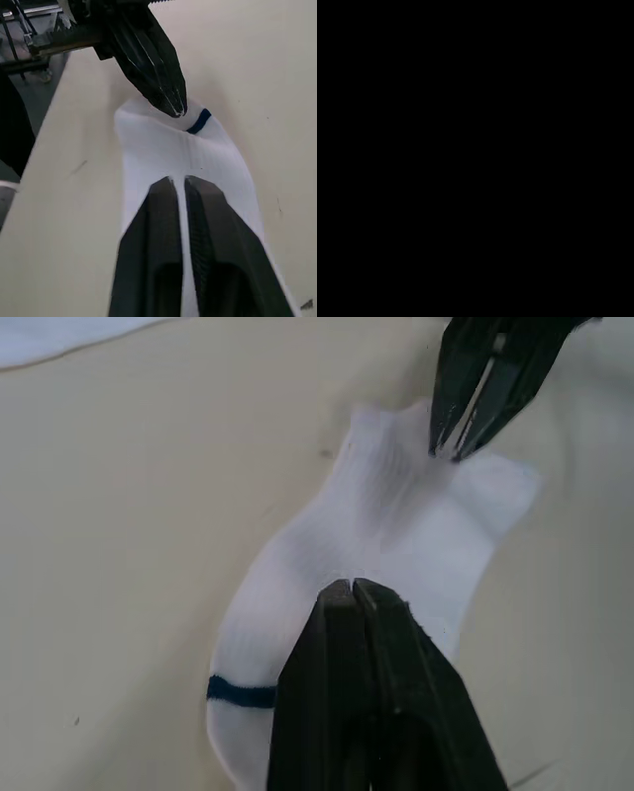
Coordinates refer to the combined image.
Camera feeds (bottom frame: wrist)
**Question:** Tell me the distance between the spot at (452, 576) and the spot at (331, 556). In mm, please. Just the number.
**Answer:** 43

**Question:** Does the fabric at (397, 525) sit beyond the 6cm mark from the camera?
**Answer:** Yes.

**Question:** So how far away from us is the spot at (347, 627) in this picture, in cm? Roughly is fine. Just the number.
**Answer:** 7

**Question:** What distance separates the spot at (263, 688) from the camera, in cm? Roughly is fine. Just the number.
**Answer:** 9

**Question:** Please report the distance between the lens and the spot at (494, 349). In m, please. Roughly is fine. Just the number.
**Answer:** 0.13

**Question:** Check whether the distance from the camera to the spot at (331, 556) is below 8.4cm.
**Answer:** No.

